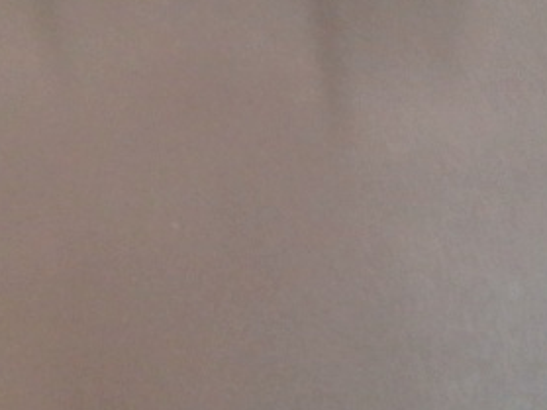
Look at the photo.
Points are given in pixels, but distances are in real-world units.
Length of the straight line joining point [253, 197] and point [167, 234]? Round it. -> 4 centimeters
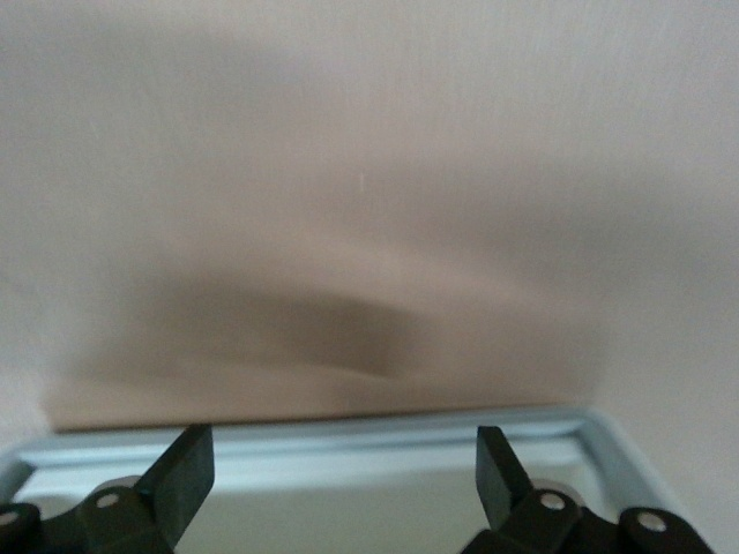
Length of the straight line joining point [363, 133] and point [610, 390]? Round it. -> 17 centimeters
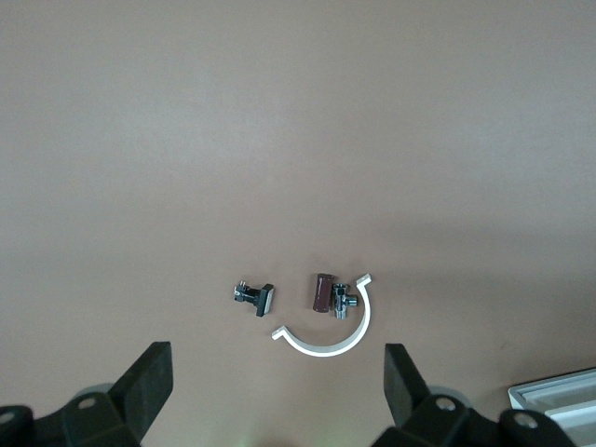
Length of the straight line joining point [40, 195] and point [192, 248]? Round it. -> 28 centimeters
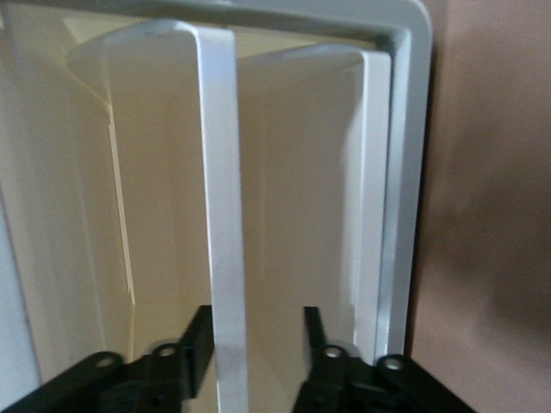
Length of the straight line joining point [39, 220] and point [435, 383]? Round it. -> 15 centimeters
